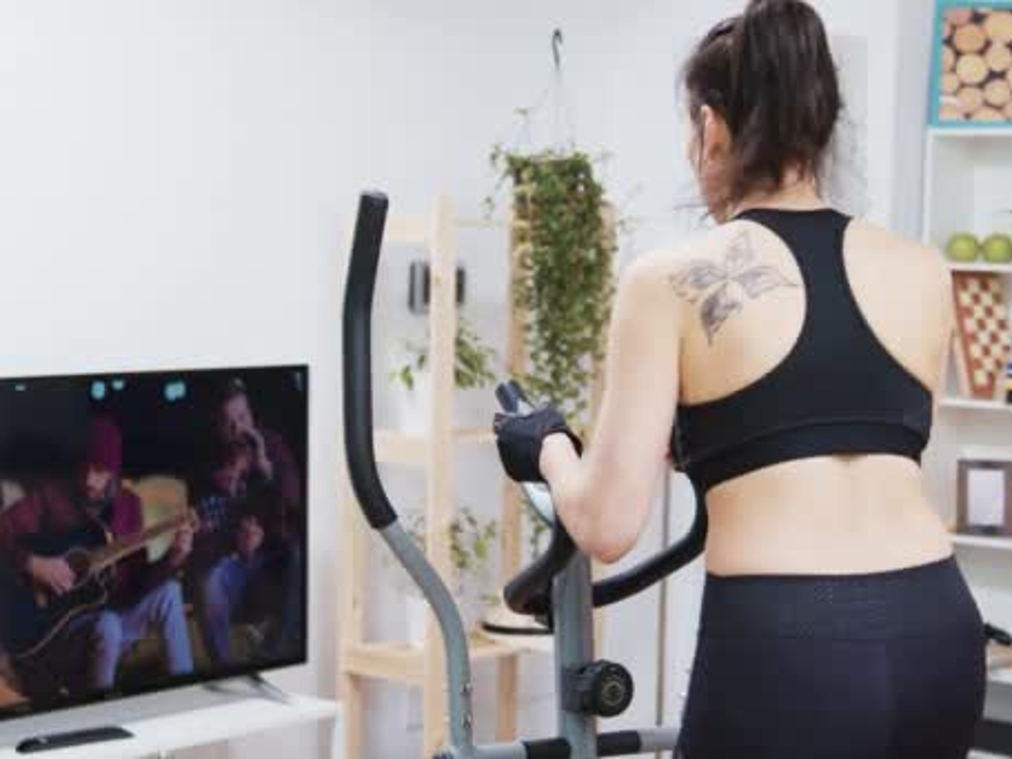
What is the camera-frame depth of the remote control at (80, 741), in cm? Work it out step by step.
Edge pixels: (14, 748), (129, 731)
Actual size across the line of sight ≈ 19.8 cm
Size in the image = √((129 - 14)² + (748 - 731)²) = 116 px
Focal length ≈ 1880 px
Distance from the camera = focal length × actual size / size in the image = 1880 × 19.8 / 116 = 320.9 cm
